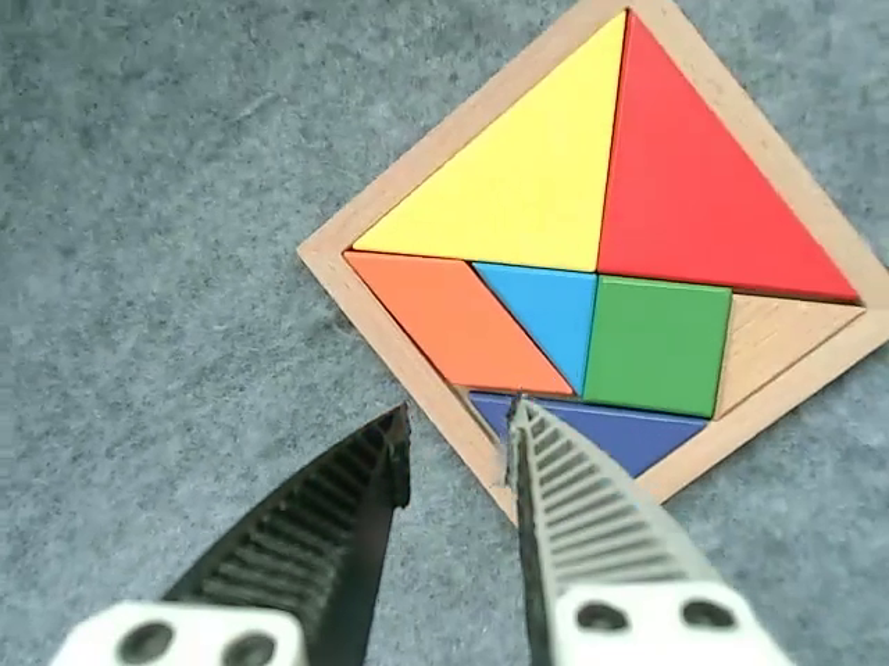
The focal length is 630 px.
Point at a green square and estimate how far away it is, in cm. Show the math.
Position in the image: (657, 344)
Opposite edges: (591, 337), (723, 354)
Apparent size = sqrt((723 - 591)**2 + (354 - 337)**2) = 133 px
True size ~ 3.5 cm
Distance = focal length * true size / apparent size = 630 * 3.5 / 133 = 16.6 cm
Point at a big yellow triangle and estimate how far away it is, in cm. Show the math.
Position in the image: (521, 179)
Opposite edges: (486, 127), (596, 254)
Apparent size = sqrt((596 - 486)**2 + (254 - 127)**2) = 168 px
True size ~ 4.6 cm
Distance = focal length * true size / apparent size = 630 * 4.6 / 168 = 17.2 cm
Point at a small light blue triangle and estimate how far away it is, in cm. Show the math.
Position in the image: (549, 304)
Opposite edges: (526, 329), (592, 274)
Apparent size = sqrt((592 - 526)**2 + (329 - 274)**2) = 86 px
True size ~ 2.3 cm
Distance = focal length * true size / apparent size = 630 * 2.3 / 86 = 16.8 cm
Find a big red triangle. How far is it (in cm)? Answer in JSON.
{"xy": [688, 193], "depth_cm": 16.6}
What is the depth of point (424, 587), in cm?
19.2
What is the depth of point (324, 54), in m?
0.183
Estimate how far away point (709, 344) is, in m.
0.168
